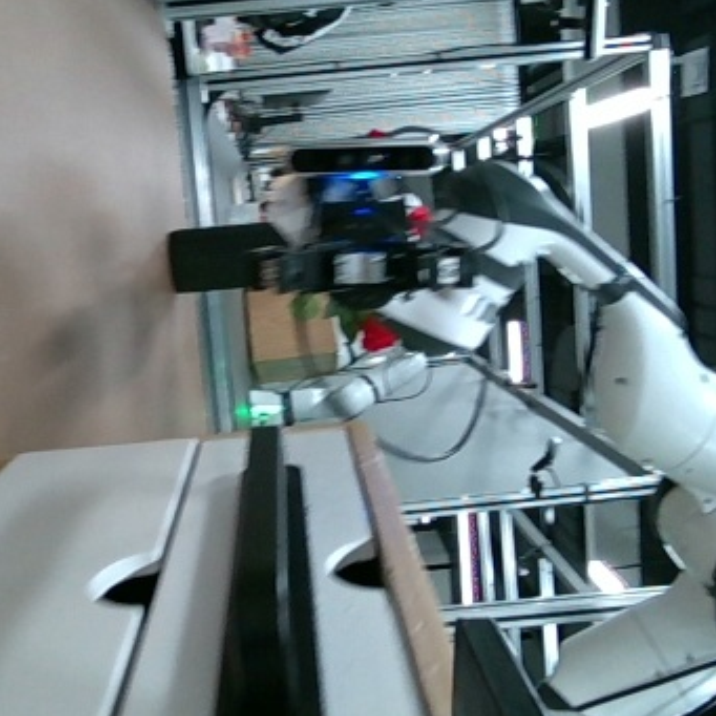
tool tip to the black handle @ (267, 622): 3.9 centimeters
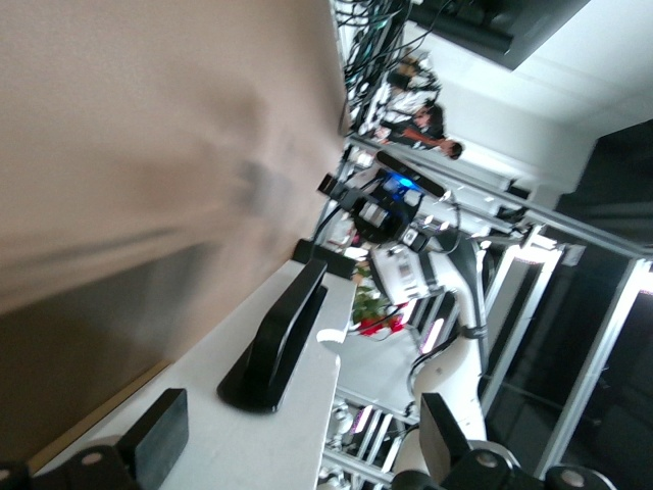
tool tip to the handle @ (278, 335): 5.0 centimeters
